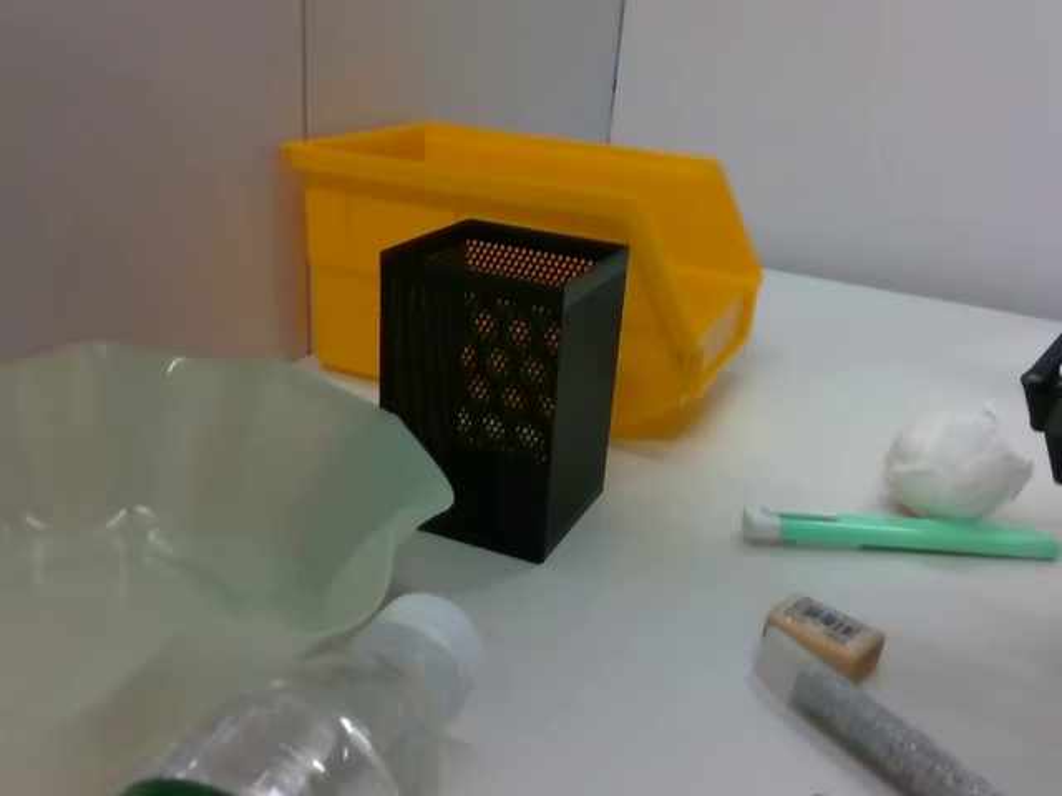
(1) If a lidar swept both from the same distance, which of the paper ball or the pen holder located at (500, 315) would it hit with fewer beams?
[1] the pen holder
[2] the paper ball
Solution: 2
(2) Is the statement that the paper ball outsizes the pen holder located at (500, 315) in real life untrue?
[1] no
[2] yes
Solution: 2
